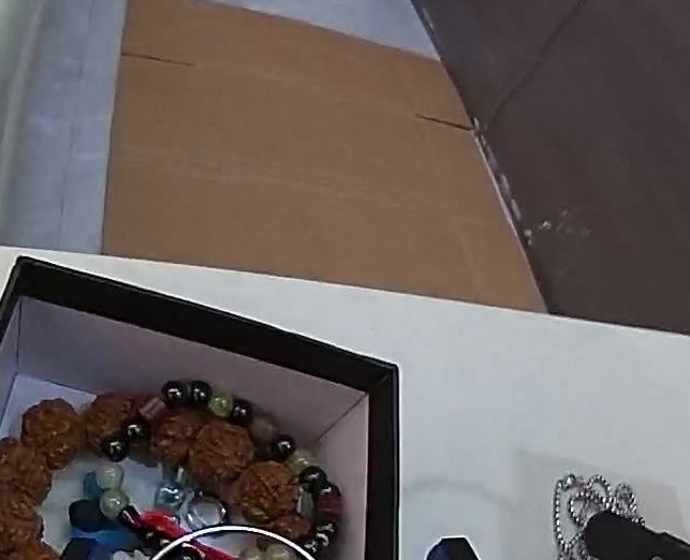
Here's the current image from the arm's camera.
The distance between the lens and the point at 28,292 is 15.0 cm.
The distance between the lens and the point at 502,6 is 121.3 cm.
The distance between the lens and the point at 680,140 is 82.8 cm.
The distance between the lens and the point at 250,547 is 15.4 cm.
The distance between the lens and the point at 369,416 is 17.4 cm.
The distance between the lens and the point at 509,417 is 26.5 cm.
